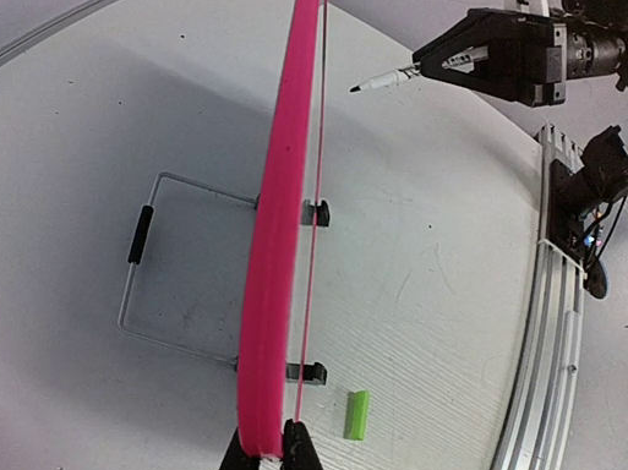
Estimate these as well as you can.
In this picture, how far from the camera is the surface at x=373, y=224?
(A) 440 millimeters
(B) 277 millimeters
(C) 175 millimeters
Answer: A
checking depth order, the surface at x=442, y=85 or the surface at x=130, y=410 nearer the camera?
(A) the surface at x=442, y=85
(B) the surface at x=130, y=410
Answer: B
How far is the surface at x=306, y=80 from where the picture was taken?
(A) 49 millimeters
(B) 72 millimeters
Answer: B
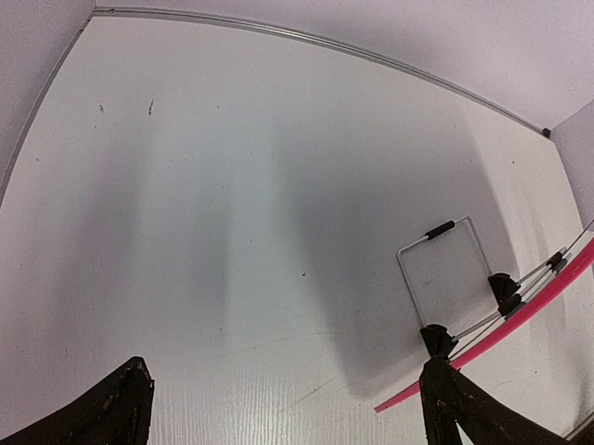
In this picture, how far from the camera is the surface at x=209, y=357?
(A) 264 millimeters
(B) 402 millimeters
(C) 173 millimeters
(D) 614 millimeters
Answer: A
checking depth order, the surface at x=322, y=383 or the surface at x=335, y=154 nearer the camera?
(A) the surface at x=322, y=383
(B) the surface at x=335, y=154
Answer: A
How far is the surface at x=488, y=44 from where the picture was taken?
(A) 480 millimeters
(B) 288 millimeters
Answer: A
